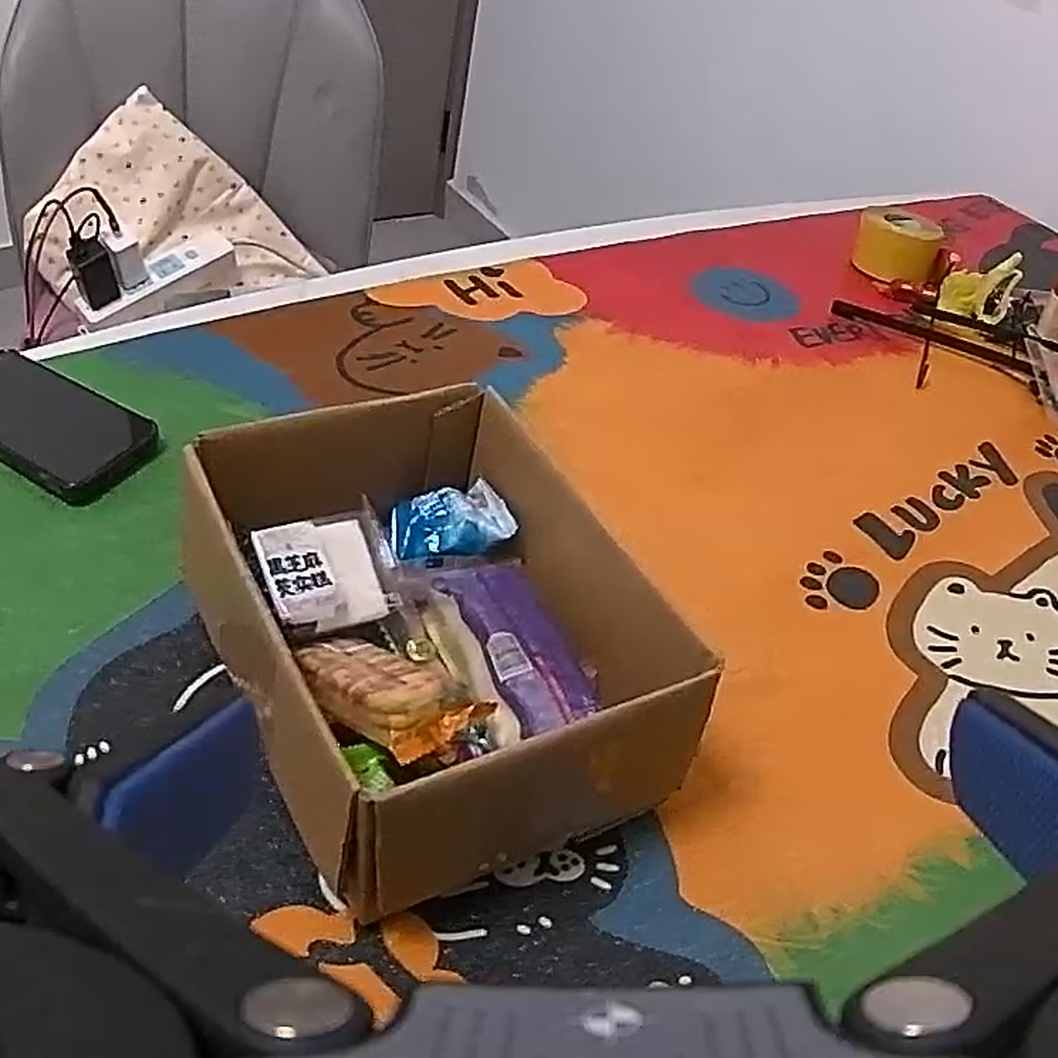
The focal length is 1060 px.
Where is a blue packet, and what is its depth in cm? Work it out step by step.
Pixel: (448, 519)
Opposite edges: (390, 536), (509, 510)
Span in the image = √((509 − 390)² + (536 − 510)²) = 122 px
Physical span ≈ 6.0 cm
Depth = focal length × physical span ÷ span in the image = 1060 × 6.0 ÷ 122 = 52.1 cm
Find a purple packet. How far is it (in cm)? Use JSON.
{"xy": [534, 666], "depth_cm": 43.9}
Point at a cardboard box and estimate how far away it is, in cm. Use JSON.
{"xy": [423, 840], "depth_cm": 35.8}
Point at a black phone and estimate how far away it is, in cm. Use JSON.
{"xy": [53, 429], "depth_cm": 57.2}
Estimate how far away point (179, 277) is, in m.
1.100
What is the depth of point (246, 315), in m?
0.728
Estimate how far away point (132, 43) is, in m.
1.112
